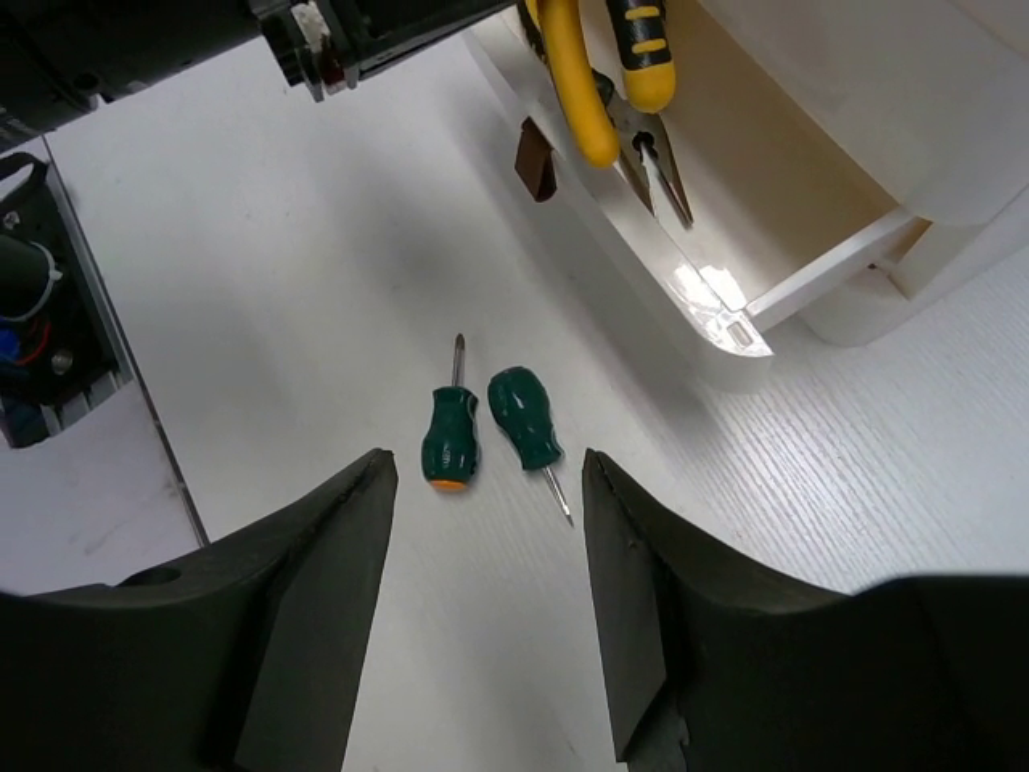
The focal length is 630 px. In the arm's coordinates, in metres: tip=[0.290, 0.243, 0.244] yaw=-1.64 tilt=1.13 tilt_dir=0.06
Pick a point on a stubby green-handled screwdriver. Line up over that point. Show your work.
Stubby green-handled screwdriver: pixel (520, 402)
Where the gripper would land: (606, 511)
Offset right in the image ≈ -0.044 m
Offset up in the image ≈ 0.060 m
Image right, in the arm's axes = (cos(yaw), sin(yaw)) = (cos(-1.64), sin(-1.64)) = (-0.069, -0.998)
Image up, in the arm's axes = (-sin(yaw), cos(yaw)) = (0.998, -0.069)
Move = offset right × image right + offset up × image up = -0.044 × (-0.069, -0.998) + 0.060 × (0.998, -0.069) = (0.063, 0.040) m
New position = tip + move = (0.290, 0.243) + (0.063, 0.040) = (0.353, 0.283) m
Length of the move = √(0.063² + 0.040²) = 0.075 m
Already lined up (within 0.02 m)? 0.075 ≥ 0.02, so no
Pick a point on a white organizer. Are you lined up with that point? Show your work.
White organizer: pixel (809, 229)
Where the gripper would land: (606, 511)
Offset right in the image ≈ 0.104 m
Offset up in the image ≈ 0.118 m
Image right, in the arm's axes = (cos(yaw), sin(yaw)) = (cos(-1.64), sin(-1.64)) = (-0.069, -0.998)
Image up, in the arm's axes = (-sin(yaw), cos(yaw)) = (0.998, -0.069)
Move = offset right × image right + offset up × image up = 0.104 × (-0.069, -0.998) + 0.118 × (0.998, -0.069) = (0.111, -0.112) m
New position = tip + move = (0.290, 0.243) + (0.111, -0.112) = (0.401, 0.131) m
Length of the move = √(0.111² + (-0.112)²) = 0.158 m
Lined up (within 0.02 m)? 0.158 ≥ 0.02, so no
